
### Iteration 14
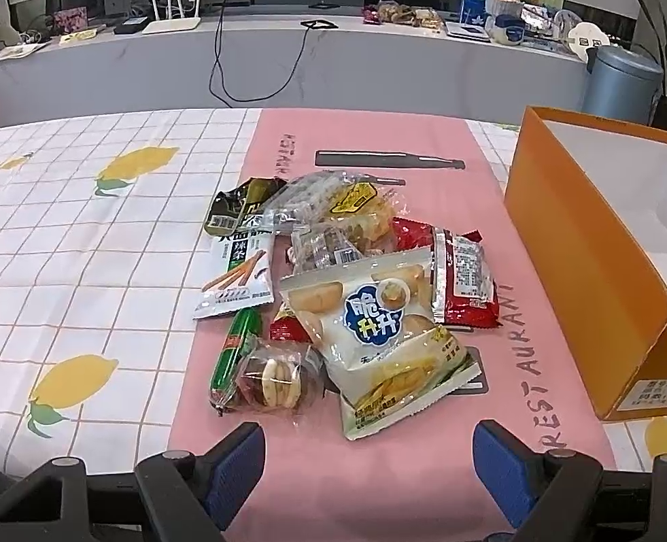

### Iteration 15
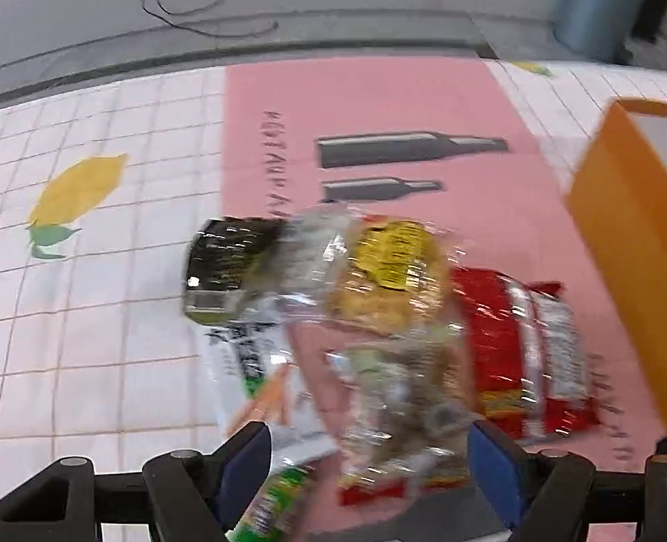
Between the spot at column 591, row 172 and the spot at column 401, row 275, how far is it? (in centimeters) Best guess: 18.5 centimeters.
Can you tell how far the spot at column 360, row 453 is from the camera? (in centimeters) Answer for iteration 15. Approximately 25.9 centimeters.
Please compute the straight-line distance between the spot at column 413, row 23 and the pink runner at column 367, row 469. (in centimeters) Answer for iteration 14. Around 169.8 centimeters, point to point.
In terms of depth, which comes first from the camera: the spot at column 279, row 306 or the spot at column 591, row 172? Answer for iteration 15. The spot at column 279, row 306 sits closer.
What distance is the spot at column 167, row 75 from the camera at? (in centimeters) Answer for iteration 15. It's about 51.0 centimeters away.
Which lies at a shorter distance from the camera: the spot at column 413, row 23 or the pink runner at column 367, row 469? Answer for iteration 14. The pink runner at column 367, row 469 is in front.
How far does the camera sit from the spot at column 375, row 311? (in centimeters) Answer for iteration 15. 31.1 centimeters from the camera.
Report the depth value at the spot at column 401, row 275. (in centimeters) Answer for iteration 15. It's about 31.2 centimeters away.
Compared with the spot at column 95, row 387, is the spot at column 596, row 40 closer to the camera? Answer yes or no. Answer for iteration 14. No.
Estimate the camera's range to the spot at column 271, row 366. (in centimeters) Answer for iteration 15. Estimated at 30.1 centimeters.
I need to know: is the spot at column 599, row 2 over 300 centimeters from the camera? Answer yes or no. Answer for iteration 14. No.
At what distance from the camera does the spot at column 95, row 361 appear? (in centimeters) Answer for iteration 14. I'd say 34.9 centimeters.
